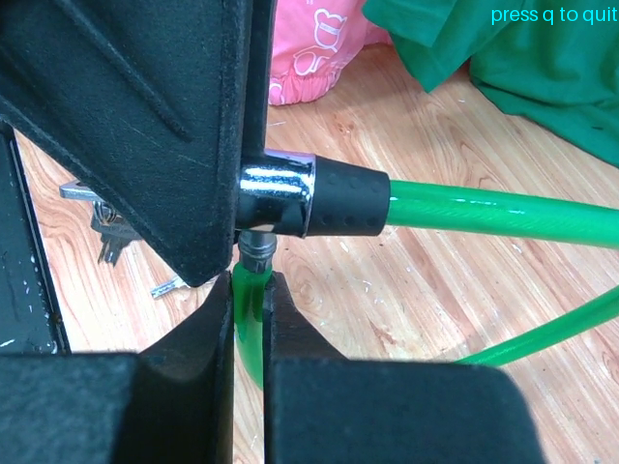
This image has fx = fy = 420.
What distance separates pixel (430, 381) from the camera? 1.3 in
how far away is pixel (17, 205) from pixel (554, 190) 18.3 in
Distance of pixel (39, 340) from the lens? 10.3 in
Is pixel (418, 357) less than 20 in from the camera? Yes
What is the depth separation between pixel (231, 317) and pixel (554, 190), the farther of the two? 12.2 in
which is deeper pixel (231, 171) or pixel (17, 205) Pixel (17, 205)
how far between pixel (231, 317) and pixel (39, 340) 9.3 in
